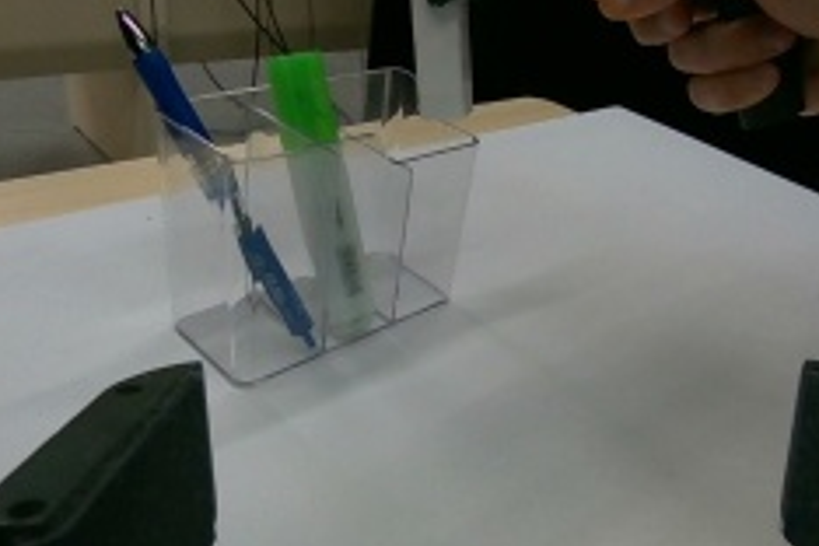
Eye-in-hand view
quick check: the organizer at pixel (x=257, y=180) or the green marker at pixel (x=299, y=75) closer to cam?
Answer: the organizer
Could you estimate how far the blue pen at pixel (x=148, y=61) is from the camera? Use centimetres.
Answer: about 27.2 centimetres
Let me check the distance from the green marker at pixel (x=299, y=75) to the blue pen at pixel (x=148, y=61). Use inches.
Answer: about 2.4 inches
